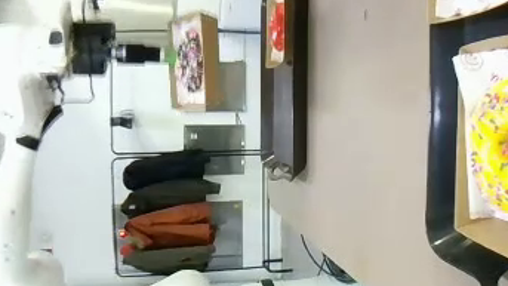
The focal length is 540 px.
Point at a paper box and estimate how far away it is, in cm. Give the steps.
Location: (193, 74)
Edge pixels: (191, 14), (196, 110)
Span in the image = sqrt((196 - 191)^2 + (110 - 14)^2) = 96 px
Physical span ≈ 14.1 cm
Depth = focal length * physical span / span in the image = 540 * 14.1 / 96 = 79.3 cm
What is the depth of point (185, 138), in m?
4.576
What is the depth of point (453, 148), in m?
0.458
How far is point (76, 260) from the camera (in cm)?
433.6
